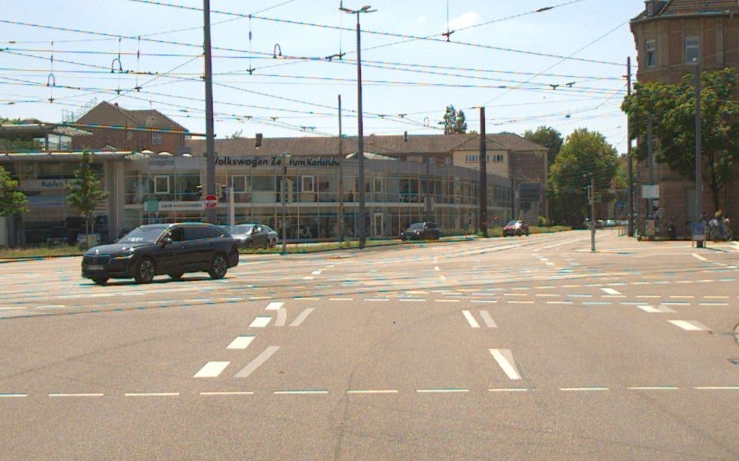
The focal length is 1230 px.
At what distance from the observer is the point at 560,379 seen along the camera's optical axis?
41.9 ft

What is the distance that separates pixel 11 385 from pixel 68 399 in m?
1.33

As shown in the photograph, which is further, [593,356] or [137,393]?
[593,356]

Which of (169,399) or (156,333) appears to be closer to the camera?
(169,399)

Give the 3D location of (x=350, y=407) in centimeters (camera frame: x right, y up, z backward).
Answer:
(-16, -147, -1069)

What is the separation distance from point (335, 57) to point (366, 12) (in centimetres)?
4676

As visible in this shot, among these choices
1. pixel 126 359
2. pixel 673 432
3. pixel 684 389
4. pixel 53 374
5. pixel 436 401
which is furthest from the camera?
pixel 126 359

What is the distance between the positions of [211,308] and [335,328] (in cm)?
391

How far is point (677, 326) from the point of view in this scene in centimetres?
1888

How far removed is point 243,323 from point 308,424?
9.44 metres

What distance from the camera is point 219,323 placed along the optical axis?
62.6ft

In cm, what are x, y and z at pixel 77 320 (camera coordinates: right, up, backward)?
(-465, -136, -1961)

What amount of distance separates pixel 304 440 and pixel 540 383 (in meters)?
4.07

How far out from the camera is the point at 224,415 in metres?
10.1

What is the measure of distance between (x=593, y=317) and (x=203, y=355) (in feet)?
25.9

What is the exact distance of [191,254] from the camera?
32926 millimetres

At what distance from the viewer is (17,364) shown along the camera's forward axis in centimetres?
1402

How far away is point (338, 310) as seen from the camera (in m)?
21.6

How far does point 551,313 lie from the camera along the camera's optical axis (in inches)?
834

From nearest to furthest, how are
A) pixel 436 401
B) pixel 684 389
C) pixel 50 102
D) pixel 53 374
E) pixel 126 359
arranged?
1. pixel 436 401
2. pixel 684 389
3. pixel 53 374
4. pixel 126 359
5. pixel 50 102

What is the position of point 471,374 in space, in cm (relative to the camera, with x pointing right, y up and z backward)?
(109, -147, -1312)

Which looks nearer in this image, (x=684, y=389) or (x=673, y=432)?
(x=673, y=432)

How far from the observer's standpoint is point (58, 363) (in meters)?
14.1
